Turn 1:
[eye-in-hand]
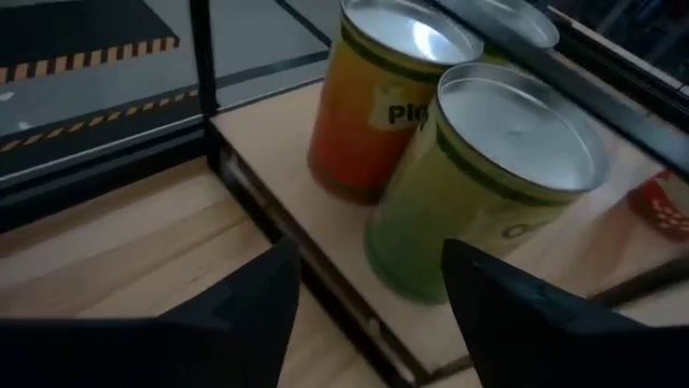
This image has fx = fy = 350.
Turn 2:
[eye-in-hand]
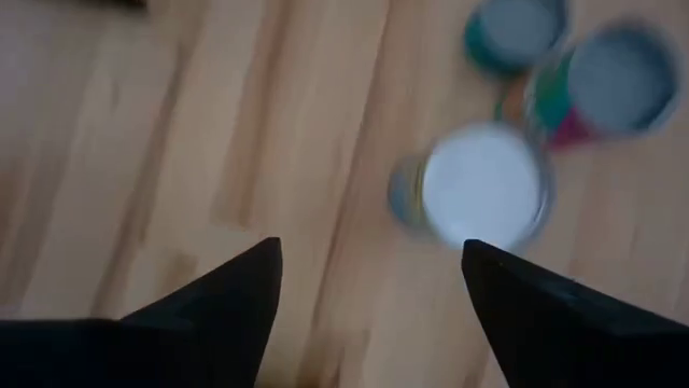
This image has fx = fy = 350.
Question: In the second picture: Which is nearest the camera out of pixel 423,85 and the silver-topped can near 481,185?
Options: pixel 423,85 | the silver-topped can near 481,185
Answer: the silver-topped can near 481,185

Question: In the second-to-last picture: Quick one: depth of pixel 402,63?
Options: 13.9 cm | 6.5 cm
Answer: 13.9 cm

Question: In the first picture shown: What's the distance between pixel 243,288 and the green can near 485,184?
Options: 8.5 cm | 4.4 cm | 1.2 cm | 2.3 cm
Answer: 8.5 cm

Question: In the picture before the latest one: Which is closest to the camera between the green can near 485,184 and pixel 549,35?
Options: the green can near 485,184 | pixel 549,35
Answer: the green can near 485,184

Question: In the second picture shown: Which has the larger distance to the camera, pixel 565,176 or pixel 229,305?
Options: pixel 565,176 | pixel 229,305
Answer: pixel 565,176

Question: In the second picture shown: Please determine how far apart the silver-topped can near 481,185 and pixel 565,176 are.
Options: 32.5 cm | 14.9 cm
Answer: 14.9 cm

